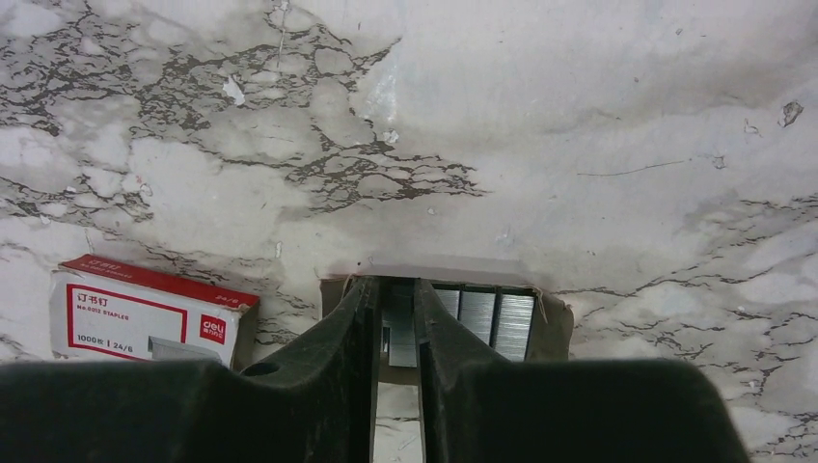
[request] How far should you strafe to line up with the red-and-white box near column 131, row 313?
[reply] Left by 0.096 m
